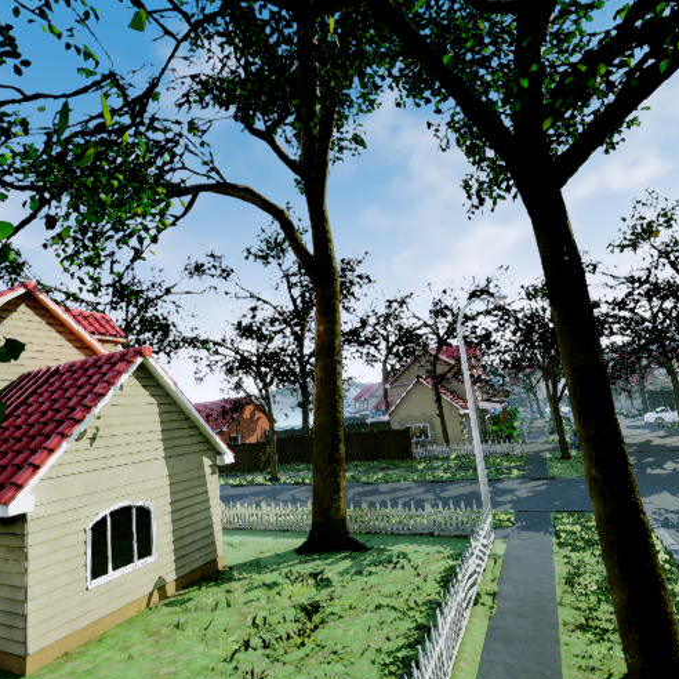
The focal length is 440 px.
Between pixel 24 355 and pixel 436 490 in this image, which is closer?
pixel 24 355

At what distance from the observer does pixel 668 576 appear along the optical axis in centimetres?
1093

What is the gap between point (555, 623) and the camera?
8946 mm

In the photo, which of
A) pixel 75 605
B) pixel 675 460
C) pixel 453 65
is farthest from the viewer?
pixel 675 460

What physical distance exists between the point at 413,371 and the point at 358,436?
10.9 metres

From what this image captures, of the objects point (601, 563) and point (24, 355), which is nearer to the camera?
point (601, 563)

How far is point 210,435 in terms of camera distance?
13.5 m

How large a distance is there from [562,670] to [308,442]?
1260 inches

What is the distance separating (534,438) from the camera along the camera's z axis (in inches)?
1700

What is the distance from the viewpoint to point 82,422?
9.59 m

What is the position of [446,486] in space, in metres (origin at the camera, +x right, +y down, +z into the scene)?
(5.66, 7.98, 24.26)

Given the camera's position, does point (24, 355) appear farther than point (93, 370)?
Yes

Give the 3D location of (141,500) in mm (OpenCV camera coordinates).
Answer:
(-5152, 4177, 11030)

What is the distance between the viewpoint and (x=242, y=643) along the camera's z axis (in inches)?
349

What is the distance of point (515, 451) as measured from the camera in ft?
106

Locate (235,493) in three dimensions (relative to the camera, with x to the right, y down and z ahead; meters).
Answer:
(-6.86, 10.05, 28.17)

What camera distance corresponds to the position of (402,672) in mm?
7539

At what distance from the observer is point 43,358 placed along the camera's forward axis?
14.1 meters

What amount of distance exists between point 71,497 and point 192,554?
4.35 metres

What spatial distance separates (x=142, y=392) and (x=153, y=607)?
5398 mm

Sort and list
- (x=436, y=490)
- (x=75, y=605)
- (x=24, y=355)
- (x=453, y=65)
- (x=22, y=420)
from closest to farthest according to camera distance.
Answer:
(x=453, y=65) → (x=75, y=605) → (x=22, y=420) → (x=24, y=355) → (x=436, y=490)

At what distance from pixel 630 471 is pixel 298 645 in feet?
22.0

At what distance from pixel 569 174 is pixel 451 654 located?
8.54 meters
